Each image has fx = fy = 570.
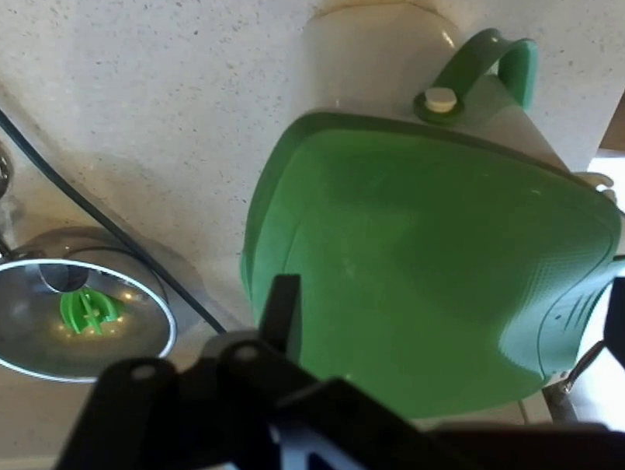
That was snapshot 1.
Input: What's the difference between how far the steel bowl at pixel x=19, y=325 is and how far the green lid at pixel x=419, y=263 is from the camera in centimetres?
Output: 30 cm
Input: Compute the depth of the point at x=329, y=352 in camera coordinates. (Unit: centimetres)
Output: 35 cm
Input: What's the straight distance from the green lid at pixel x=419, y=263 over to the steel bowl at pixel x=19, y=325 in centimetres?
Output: 47 cm
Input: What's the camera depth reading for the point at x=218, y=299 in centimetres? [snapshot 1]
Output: 68 cm
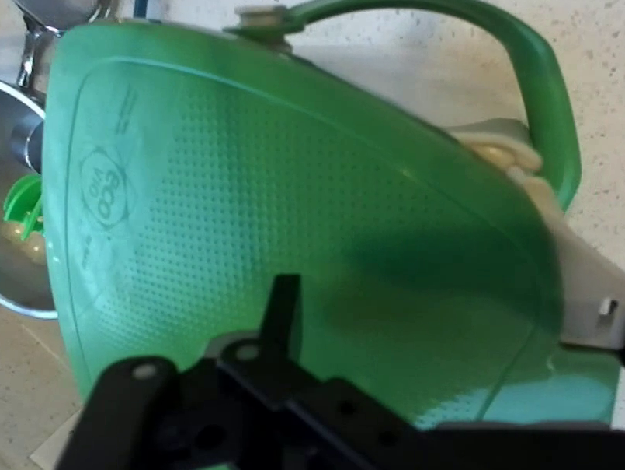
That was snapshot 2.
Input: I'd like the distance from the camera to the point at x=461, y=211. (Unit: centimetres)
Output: 14 cm
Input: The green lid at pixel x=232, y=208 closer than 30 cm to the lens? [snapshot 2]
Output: yes
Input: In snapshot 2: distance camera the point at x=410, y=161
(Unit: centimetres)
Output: 14 cm
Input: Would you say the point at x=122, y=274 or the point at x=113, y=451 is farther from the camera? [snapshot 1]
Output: the point at x=122, y=274
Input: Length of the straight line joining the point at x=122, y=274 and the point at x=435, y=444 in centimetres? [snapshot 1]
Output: 49 cm
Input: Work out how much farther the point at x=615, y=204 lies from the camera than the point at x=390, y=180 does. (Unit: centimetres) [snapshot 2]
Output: 20 cm
